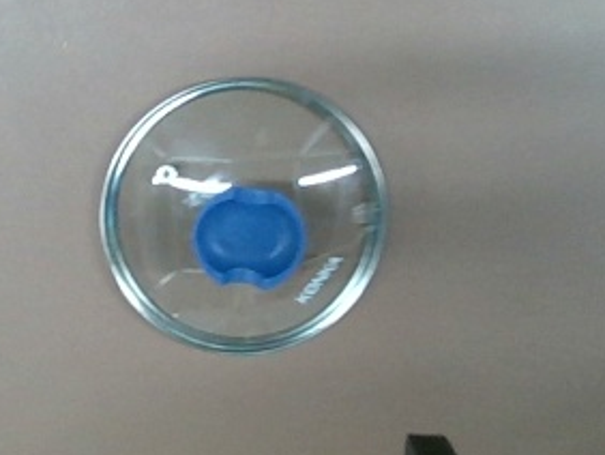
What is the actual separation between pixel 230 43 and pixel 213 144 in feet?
0.201

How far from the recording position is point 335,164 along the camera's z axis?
51.1cm

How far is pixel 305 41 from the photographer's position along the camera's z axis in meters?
0.493

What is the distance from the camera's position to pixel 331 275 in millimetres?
526

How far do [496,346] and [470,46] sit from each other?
19.0cm

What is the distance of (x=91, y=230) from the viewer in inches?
19.79

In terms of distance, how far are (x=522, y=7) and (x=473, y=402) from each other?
0.819ft

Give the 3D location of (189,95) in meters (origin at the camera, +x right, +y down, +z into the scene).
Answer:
(-0.068, -0.079, 0.490)

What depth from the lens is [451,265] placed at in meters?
0.534

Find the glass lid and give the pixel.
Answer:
(247, 213)

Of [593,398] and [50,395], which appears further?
[593,398]

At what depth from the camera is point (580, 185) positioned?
53.3 centimetres

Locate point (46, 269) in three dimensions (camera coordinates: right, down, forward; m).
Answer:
(-0.159, 0.026, 0.504)

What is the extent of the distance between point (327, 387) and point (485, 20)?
0.812ft

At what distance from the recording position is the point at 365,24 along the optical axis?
0.495 metres

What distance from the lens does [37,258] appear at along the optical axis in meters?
0.502

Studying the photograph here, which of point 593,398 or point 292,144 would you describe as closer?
point 292,144

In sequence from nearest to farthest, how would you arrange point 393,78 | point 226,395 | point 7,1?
point 7,1, point 393,78, point 226,395
